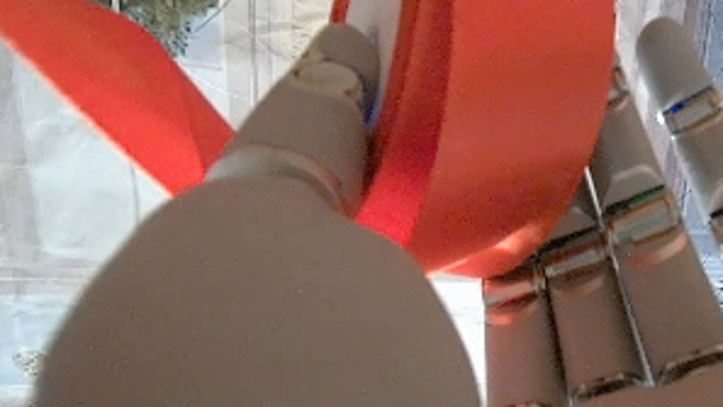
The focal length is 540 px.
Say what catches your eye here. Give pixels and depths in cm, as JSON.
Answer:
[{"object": "spool", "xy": [480, 47], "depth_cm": 9.2}]

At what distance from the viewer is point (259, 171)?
0.09 metres

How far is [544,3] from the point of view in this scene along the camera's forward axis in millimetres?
96

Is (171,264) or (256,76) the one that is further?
(256,76)

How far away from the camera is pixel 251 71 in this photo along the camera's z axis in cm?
51.9

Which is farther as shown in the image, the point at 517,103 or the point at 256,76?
the point at 256,76

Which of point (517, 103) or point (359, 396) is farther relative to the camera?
point (517, 103)

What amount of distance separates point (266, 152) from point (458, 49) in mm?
34

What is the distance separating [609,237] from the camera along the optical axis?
10.9 centimetres

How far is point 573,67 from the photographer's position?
0.322ft

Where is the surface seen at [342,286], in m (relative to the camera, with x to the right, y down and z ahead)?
(-0.002, 0.008, 0.058)

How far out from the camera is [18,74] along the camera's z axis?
0.53 meters

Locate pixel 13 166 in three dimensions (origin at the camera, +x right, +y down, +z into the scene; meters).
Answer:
(-0.271, -0.022, 0.540)

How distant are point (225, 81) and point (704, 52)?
47.2 cm

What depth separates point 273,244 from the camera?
0.06 m

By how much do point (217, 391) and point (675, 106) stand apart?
0.387ft

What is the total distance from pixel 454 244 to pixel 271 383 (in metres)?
0.06

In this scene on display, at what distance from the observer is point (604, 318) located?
0.10 meters
